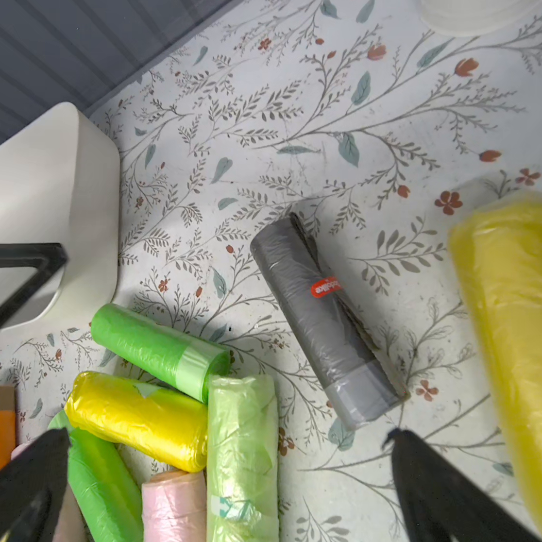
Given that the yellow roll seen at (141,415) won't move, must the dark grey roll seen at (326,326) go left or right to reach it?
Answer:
left
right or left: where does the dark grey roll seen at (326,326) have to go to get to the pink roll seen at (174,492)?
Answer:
left
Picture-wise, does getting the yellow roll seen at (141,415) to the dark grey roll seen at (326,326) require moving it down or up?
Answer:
up
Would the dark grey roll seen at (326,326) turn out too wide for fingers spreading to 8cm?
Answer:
no
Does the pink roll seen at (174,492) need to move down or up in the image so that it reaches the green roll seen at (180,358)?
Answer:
up
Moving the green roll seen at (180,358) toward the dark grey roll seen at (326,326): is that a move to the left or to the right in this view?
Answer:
right
